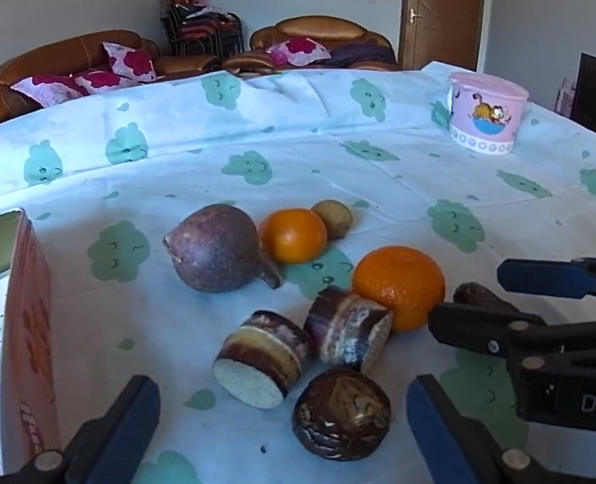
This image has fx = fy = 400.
What's the camera depth reading for point (458, 39)? Roughly is fine. Spell it out.

Three thousand five hundred seventy-six millimetres.

I'd like the distance from the camera to point (218, 159). Roughly is fine. Spell it out.

Three hundred sixty-eight millimetres.

What's the length of the vector from point (218, 159) to point (140, 389)? Roughly is fine. Spell it out.

Three hundred five millimetres.

Need depth of point (268, 399) from the camera. Roughly is fine. Spell it out.

One hundred forty-four millimetres.

What's farther from the viewpoint: point (43, 402) or point (28, 51)?

Point (28, 51).

Between point (358, 52) and point (140, 389), what's closest to the camera?

Point (140, 389).

